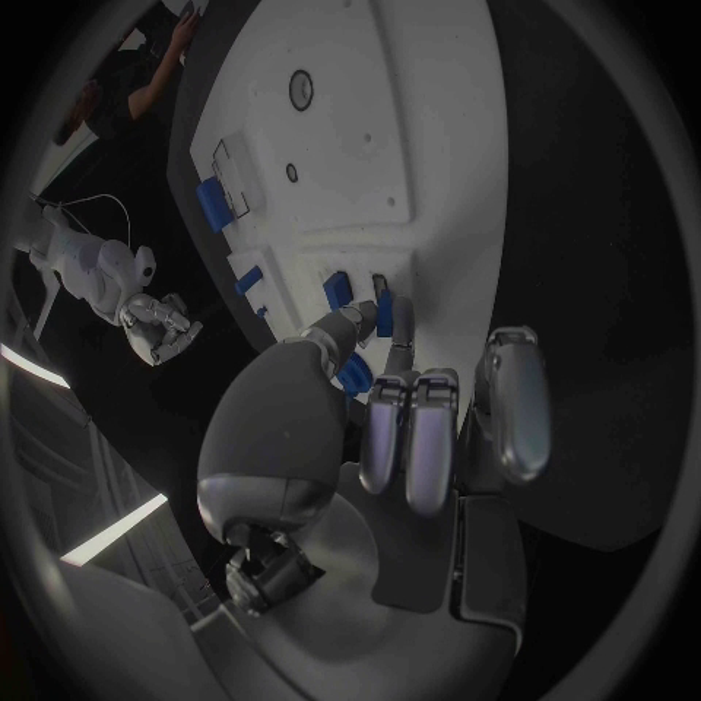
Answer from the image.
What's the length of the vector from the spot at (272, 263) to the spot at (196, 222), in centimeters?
~40.4 cm

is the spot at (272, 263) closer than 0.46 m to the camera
yep

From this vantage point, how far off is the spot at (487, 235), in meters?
~0.083 m

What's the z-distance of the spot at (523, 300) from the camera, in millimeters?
~91 mm

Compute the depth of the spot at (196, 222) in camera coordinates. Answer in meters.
~0.388 m

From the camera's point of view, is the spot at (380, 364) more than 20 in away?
nope

